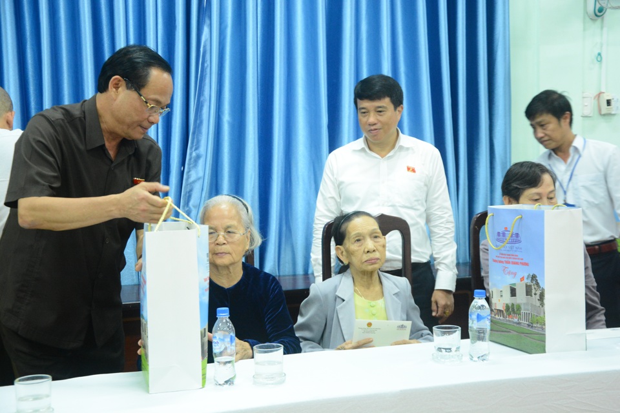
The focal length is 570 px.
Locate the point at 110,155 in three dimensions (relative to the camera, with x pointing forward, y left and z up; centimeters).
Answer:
(163, 58, 15)

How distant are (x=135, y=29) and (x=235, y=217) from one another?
1.47 m

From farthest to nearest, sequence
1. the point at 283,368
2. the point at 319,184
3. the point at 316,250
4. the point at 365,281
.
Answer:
1. the point at 319,184
2. the point at 316,250
3. the point at 365,281
4. the point at 283,368

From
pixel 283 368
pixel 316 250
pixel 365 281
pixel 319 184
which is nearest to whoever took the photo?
pixel 283 368

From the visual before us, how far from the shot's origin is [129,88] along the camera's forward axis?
5.10 feet

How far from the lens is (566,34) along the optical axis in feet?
11.8

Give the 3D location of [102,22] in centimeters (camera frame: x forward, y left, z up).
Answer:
(288, 106, 94)

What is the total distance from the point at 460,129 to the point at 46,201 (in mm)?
2625

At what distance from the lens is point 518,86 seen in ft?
11.8

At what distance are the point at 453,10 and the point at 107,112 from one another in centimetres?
251

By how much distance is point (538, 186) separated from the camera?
2133mm

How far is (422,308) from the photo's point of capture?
268 cm

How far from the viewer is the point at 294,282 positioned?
9.80ft

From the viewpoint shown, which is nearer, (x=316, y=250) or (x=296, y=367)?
(x=296, y=367)

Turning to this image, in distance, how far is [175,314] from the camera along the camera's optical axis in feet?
3.88

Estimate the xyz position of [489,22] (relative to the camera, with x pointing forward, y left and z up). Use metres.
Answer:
(3.50, -1.11, 1.14)

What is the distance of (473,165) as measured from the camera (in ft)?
11.6

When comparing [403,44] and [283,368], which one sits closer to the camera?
[283,368]

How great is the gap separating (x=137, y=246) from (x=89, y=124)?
0.37m

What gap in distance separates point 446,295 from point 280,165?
1179 mm

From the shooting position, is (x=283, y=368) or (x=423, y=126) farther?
(x=423, y=126)

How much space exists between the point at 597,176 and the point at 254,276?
1.82 meters

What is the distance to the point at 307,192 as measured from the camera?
322 cm
